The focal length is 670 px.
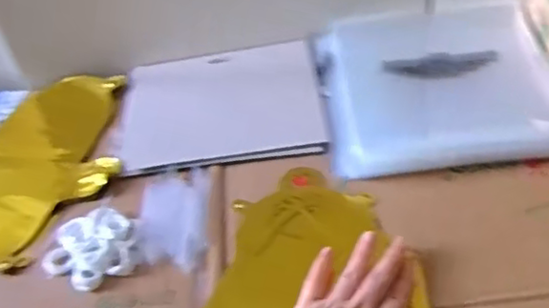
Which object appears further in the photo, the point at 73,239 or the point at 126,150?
the point at 126,150

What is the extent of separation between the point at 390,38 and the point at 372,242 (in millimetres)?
274

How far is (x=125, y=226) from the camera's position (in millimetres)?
591

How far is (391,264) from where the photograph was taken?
1.700 ft

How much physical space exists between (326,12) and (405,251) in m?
0.381

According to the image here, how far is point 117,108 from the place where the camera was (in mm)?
720

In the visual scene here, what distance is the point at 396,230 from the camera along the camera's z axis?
1.838 ft

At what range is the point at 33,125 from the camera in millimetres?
733

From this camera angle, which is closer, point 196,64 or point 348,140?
point 348,140

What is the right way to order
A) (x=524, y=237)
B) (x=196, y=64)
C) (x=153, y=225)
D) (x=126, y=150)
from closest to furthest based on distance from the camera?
(x=524, y=237), (x=153, y=225), (x=126, y=150), (x=196, y=64)

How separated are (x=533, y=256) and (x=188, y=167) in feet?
1.029

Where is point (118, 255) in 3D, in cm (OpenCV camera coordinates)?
(-13.2, 8.6, 57.4)

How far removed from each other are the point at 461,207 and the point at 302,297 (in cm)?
16.2

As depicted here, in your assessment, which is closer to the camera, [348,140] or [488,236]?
[488,236]

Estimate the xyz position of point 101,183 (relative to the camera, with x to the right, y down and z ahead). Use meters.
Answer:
(-0.162, 0.028, 0.633)

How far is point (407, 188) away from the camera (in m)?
0.598

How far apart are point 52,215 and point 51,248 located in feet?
0.141

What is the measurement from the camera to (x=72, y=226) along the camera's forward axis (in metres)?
0.597

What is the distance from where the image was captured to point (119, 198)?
2.040 feet

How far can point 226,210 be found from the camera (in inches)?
23.50

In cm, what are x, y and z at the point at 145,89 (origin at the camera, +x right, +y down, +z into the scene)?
(-14.0, -7.1, 73.5)

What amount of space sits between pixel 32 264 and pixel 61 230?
0.038 metres

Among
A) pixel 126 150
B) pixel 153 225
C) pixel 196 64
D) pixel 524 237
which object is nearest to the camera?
pixel 524 237
